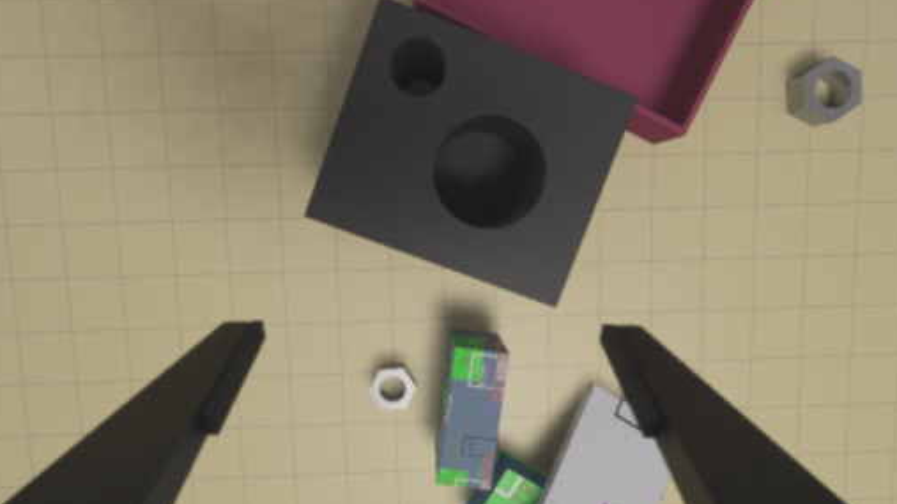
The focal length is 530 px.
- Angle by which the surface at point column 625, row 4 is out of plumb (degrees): 90
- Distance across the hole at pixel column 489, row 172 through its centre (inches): 1.6
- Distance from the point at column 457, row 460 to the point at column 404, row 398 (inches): 1.6
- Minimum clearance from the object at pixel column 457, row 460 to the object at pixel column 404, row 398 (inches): 0.5
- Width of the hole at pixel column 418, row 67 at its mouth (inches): 0.8
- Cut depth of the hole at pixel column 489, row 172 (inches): 1.6
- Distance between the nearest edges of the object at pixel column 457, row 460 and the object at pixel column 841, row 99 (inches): 6.8
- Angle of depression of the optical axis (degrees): 85
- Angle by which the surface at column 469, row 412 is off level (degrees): 0
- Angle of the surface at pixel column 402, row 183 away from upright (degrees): 90
